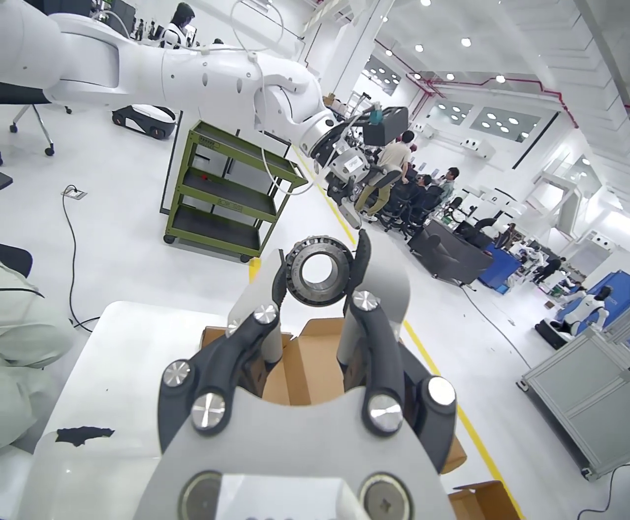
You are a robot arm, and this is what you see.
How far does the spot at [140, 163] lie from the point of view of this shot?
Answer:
Looks like 81.1 in.
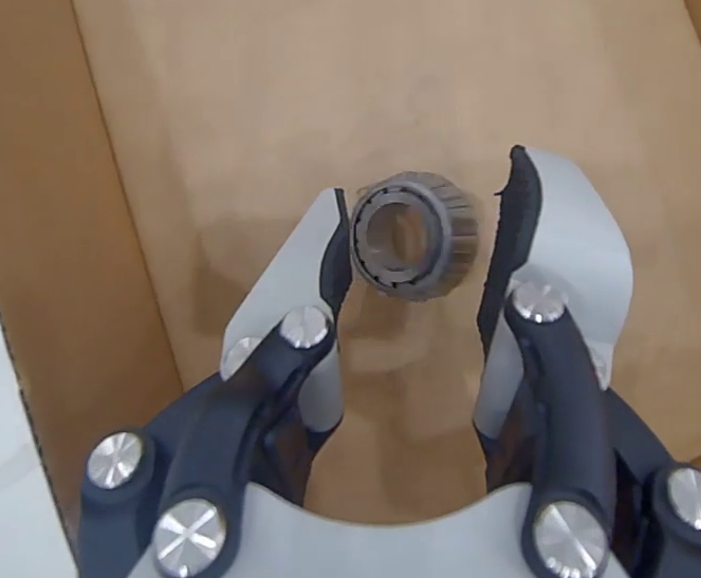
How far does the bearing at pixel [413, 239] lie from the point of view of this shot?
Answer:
Looks like 5.1 in.
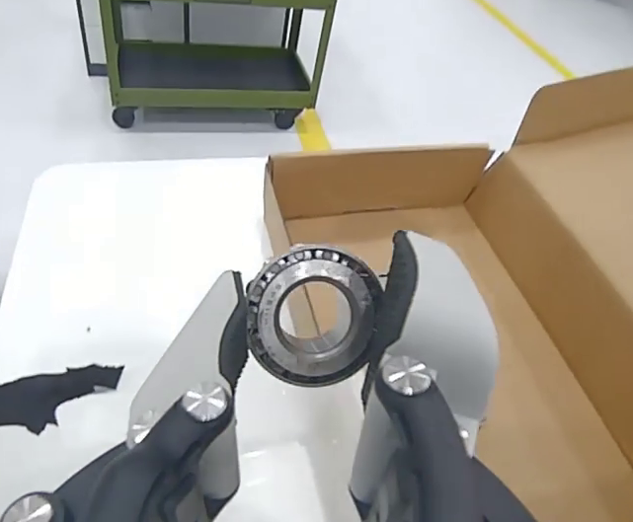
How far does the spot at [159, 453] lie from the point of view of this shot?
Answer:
Looks like 3.0 in.
